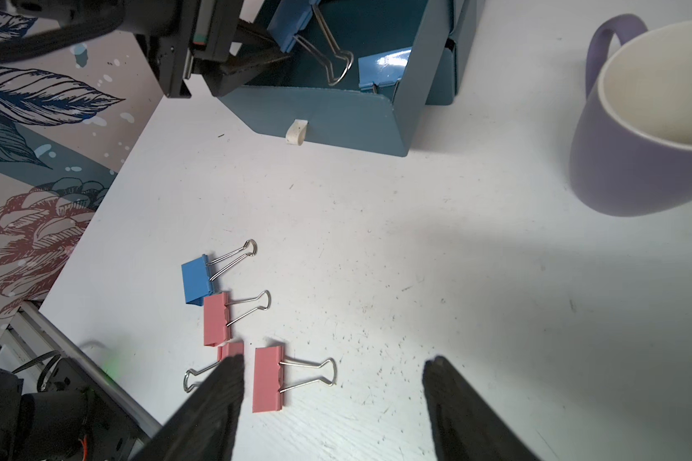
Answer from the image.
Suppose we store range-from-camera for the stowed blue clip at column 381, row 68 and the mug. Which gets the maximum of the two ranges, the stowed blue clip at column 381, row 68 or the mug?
The stowed blue clip

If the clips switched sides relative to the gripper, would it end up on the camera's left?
No

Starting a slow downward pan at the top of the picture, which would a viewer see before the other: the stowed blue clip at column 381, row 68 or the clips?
The stowed blue clip

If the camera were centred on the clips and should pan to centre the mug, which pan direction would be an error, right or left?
Left

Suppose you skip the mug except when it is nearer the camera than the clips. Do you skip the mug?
No

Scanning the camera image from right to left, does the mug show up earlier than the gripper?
Yes

